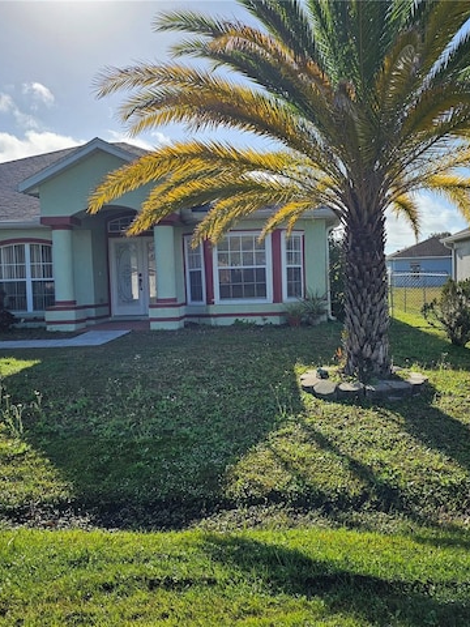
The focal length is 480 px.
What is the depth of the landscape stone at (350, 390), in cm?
650.0
